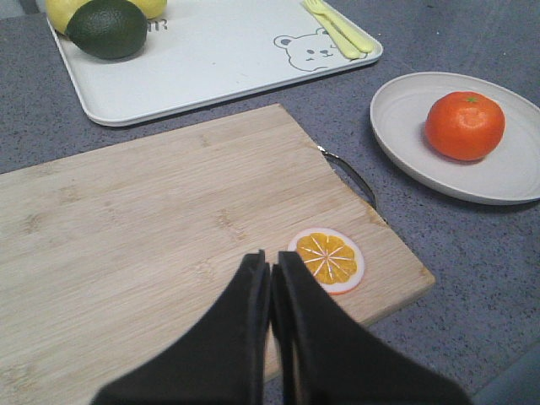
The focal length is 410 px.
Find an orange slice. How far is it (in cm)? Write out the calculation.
Pixel: (332, 257)
Endpoints: (306, 229), (356, 285)
Apparent span = sqrt((356 - 306)^2 + (285 - 229)^2) = 75 px
Actual span: about 5.7 cm
Depth = focal length * actual span / apparent span = 410 * 5.7 / 75 = 31.2 cm
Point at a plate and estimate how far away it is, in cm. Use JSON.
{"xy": [503, 179], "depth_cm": 40.9}
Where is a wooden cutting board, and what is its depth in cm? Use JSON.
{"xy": [124, 236], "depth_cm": 31.0}
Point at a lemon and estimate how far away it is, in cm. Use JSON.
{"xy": [59, 13], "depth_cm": 48.2}
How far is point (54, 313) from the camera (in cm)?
26.5
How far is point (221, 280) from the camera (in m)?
0.29
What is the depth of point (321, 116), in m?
0.46
